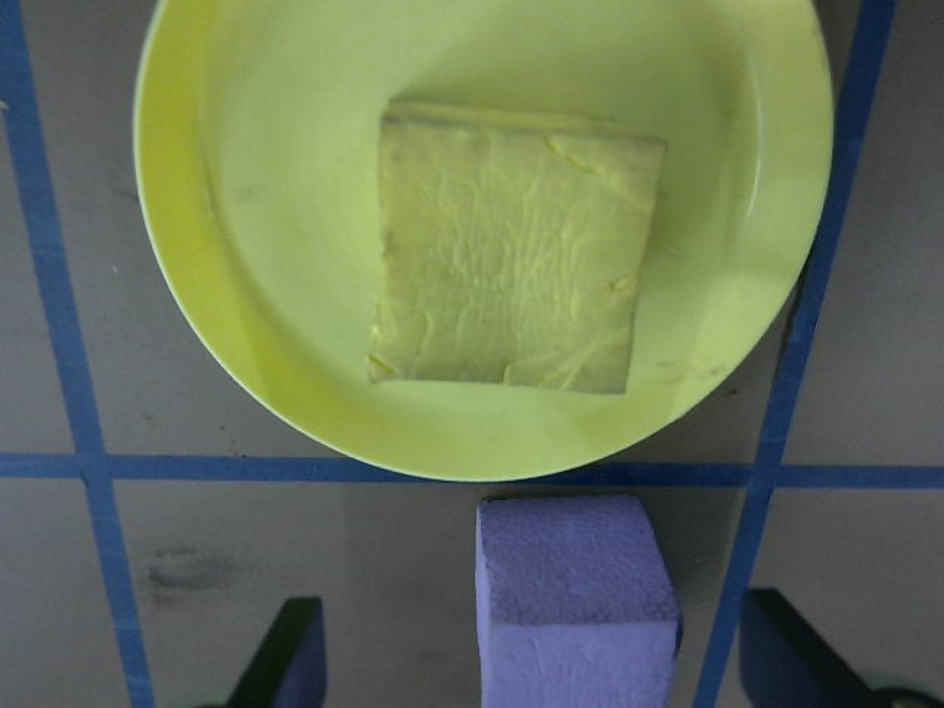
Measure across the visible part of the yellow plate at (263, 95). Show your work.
Physical size ≈ 18.2 cm
Opposite edges: (152, 240), (810, 240)
Apparent size = 810 - 152 = 658 px
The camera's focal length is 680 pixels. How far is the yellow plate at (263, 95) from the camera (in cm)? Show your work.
Depth = focal length × physical size / apparent size = 680 × 18.2 / 658 = 18.8 cm
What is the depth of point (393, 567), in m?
0.26
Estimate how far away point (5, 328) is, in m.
0.21
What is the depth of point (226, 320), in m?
0.20
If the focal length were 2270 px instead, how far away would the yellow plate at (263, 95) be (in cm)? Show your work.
Depth = focal length × physical size / apparent size = 2270 × 18.2 / 658 = 62.8 cm
